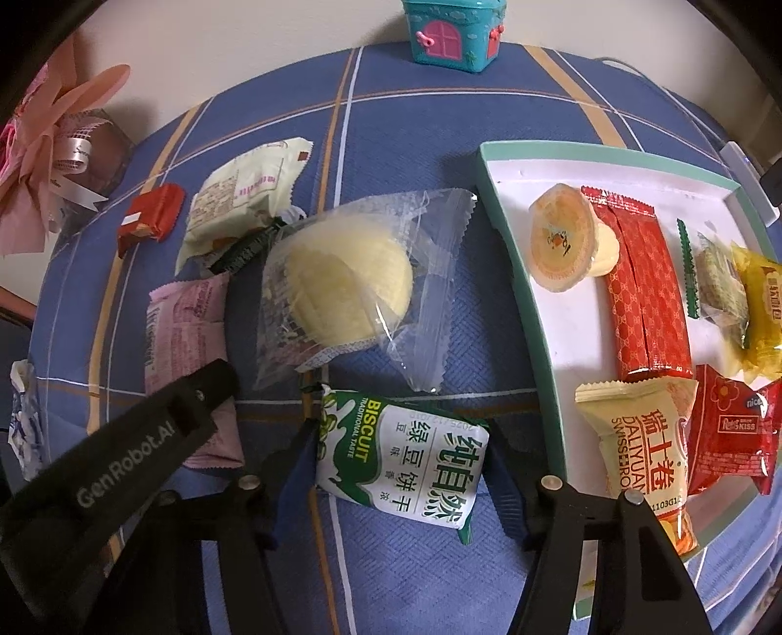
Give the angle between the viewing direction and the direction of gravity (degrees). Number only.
19

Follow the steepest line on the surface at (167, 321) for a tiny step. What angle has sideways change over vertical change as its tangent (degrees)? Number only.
86

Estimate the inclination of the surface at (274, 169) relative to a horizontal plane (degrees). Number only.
21

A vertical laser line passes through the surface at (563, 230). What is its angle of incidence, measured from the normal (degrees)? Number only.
68

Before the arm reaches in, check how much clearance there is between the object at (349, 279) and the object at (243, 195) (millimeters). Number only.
14

